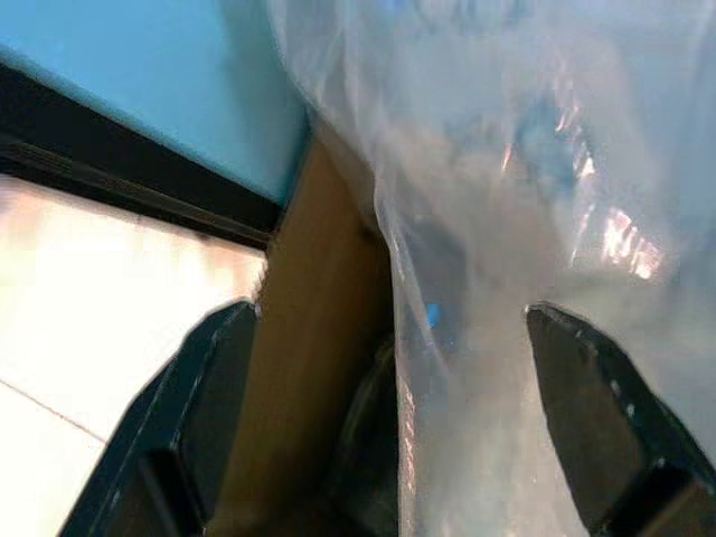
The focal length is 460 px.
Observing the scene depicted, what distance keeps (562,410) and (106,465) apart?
81mm

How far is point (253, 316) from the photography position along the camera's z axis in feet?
0.35

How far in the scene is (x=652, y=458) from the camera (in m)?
0.07

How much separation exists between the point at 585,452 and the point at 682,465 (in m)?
0.02

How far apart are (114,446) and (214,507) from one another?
22 millimetres

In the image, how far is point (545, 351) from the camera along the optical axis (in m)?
0.10

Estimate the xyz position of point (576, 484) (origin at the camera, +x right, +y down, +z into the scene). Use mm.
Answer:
(41, 41, 86)

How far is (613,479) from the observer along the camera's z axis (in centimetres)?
7.5

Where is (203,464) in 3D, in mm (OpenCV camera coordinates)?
(-26, 33, 75)

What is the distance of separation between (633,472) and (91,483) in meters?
0.08

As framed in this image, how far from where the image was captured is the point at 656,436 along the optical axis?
0.226ft

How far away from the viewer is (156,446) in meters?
0.07

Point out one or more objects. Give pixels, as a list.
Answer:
- cardboard box (319,358)

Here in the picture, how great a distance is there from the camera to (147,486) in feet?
0.22

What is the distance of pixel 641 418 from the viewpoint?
7.2 centimetres
